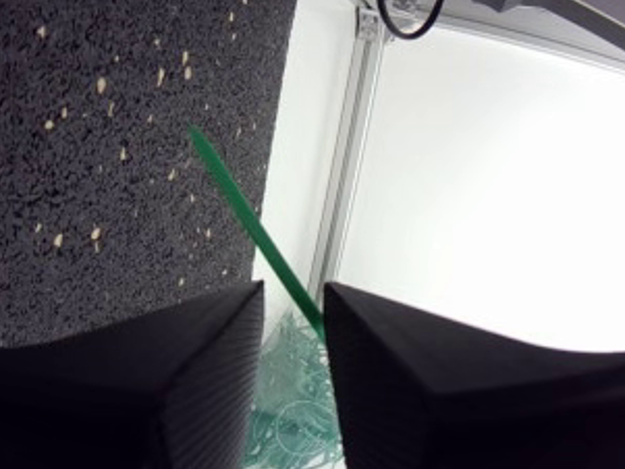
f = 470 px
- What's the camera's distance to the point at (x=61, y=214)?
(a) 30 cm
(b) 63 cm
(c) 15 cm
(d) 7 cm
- c
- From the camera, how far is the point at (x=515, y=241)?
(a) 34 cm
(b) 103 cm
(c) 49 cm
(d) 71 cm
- d
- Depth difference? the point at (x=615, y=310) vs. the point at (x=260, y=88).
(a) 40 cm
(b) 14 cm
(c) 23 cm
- a
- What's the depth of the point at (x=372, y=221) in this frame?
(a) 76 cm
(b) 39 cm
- a
